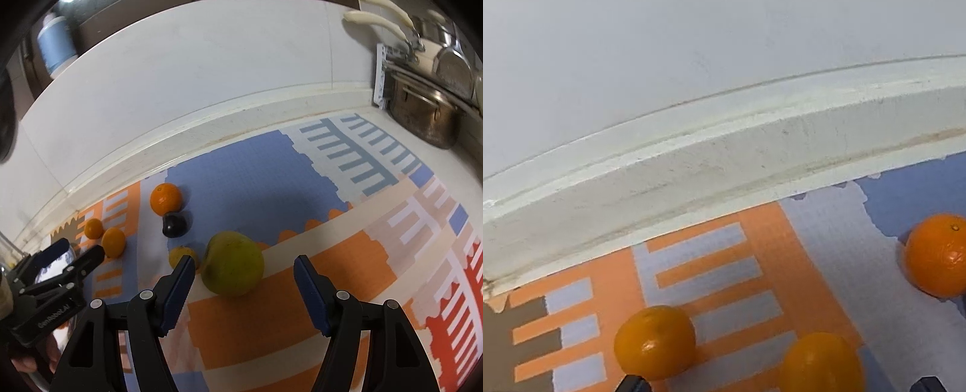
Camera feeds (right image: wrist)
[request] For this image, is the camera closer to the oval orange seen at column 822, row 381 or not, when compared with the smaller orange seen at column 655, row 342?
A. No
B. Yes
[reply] B
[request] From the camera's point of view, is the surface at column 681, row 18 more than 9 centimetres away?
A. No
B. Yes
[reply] B
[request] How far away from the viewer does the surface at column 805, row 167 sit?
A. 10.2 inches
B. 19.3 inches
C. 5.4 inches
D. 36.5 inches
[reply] A
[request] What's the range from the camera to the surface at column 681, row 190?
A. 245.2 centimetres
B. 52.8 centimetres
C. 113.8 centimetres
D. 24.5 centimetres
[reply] D
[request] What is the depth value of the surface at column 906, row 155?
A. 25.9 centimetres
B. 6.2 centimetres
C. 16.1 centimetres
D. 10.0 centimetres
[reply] A
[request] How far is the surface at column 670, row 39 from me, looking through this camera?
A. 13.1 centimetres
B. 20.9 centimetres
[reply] B
